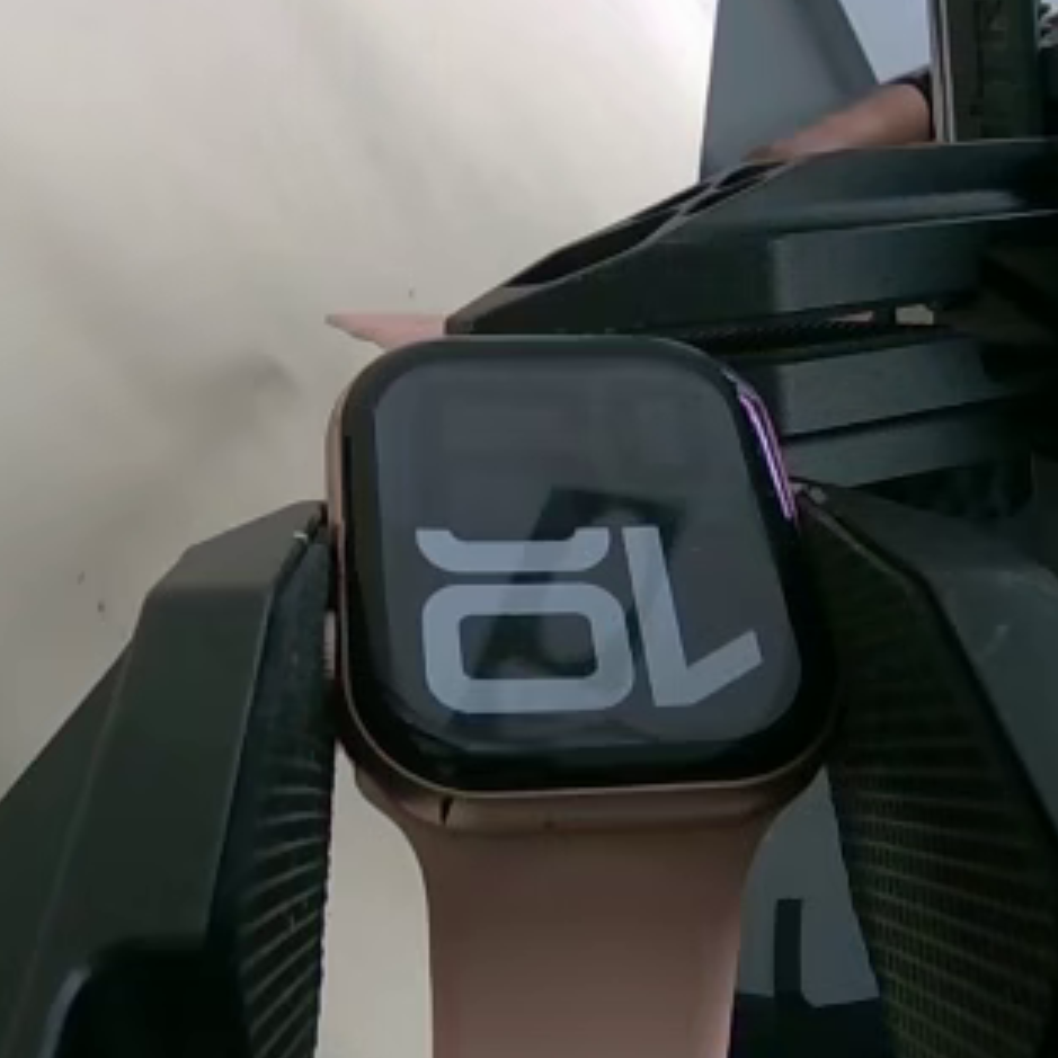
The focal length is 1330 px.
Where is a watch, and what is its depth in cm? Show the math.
Position in the image: (579, 664)
Endpoints: (364, 786), (813, 770)
Size in the image = sqrt((813 - 364)^2 + (786 - 770)^2) = 449 px
Actual size: about 2.8 cm
Distance = focal length * actual size / size in the image = 1330 * 2.8 / 449 = 8.3 cm
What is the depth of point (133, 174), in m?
0.195
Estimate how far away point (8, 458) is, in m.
0.162
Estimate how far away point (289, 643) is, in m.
0.080
